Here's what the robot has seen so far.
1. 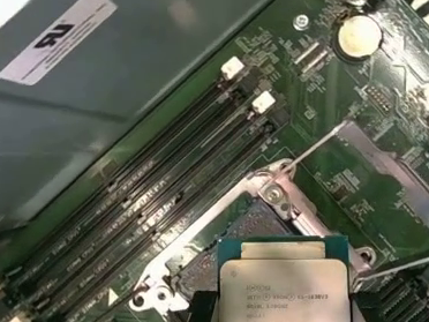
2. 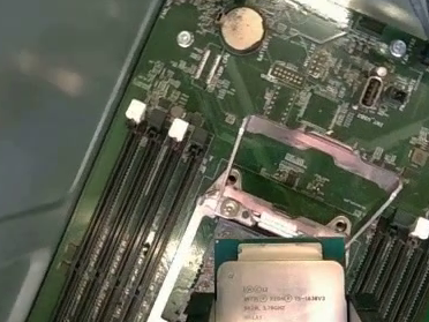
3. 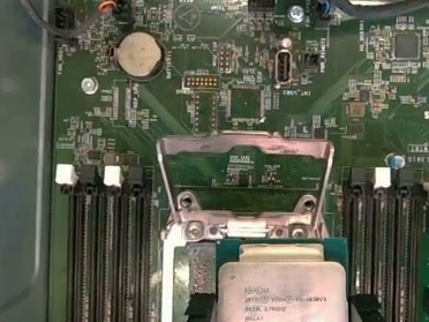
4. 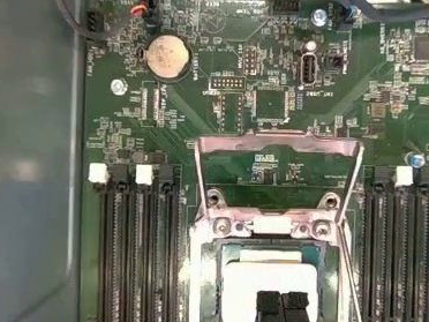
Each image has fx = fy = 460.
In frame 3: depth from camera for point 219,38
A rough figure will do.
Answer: 210 mm
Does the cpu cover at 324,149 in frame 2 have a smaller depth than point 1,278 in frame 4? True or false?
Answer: False
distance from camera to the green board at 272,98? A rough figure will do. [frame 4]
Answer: 216 mm
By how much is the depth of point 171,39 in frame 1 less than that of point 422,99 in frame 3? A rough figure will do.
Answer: 35 mm
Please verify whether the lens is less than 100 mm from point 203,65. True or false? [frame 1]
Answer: False
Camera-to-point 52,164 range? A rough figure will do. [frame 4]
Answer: 200 mm
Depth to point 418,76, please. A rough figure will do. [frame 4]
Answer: 209 mm
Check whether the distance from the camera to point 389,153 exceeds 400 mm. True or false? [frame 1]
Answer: False
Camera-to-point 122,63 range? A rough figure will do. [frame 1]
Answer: 154 mm
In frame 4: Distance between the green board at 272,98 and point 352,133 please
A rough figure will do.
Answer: 41 mm
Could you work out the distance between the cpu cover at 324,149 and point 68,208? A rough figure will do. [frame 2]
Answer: 123 mm
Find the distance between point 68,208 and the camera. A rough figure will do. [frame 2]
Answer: 223 mm
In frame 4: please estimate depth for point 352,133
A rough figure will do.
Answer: 213 mm
